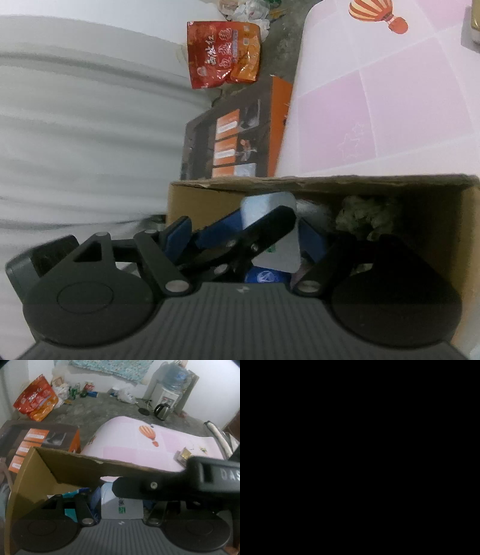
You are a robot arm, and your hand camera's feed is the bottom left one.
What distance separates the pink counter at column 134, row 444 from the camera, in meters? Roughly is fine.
0.32 m
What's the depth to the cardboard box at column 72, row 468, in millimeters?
156 mm
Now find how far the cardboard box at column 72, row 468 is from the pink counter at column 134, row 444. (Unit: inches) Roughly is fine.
8 in
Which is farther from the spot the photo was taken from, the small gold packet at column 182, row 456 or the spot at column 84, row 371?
The spot at column 84, row 371
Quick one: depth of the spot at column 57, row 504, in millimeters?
75 mm
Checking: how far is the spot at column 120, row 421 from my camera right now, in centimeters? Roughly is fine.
36 cm
